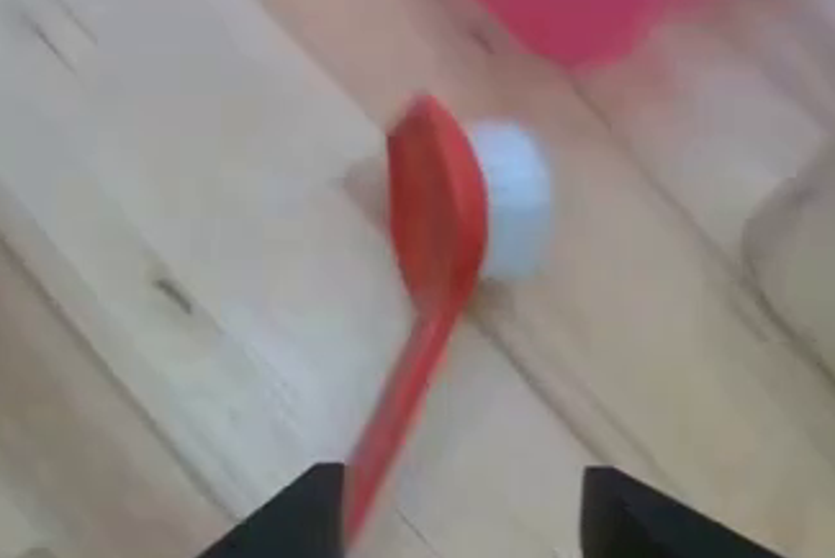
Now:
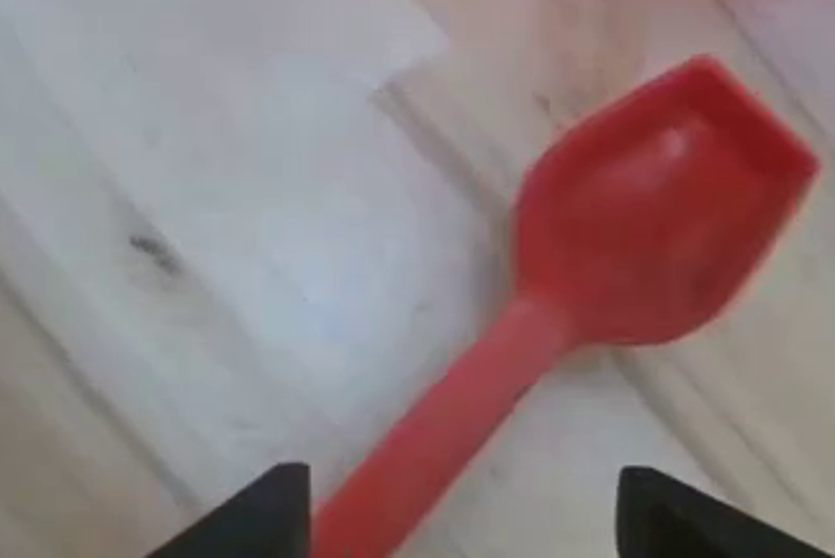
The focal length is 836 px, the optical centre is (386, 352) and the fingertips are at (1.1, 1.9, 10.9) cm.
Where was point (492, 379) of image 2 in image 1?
[419, 378]
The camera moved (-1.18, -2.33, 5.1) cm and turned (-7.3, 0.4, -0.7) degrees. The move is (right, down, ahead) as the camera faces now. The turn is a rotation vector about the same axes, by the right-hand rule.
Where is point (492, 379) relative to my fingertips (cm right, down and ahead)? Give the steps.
In image 1: (419, 378)
Lens distortion: small
Without the rotation = (419, 378) rotated by (7.3, -0.4, 0.7) degrees = (414, 272)
Disparity in y = 272 - 379 = -107 px
Pixels from centre = 272 - 352 = -80 px
Depth = (focal length * move down - pixels from centre * move ahead) / disparity = (836 * (-2.33) - (-80) * 5.1) / (-107) = (-1947.88 - (-408)) / (-107) = -1539.88 / (-107) = 14.4 cm
Right of the camera = (x - centre x) * depth / focal length = (492 - 386) * 14.4 / 836 = 1.8 cm
Down from the camera = (y - centre y) * depth / focal length = (379 - 352) * 14.4 / 836 = 0.5 cm
From the fingertips = (right, down, depth) - fingertips = (1.8, 0.5, 14.4) - (1.1, 1.9, 10.9) = (0.7, -1.4, 3.5) cm
Would the fingertips close on that exact spot? no
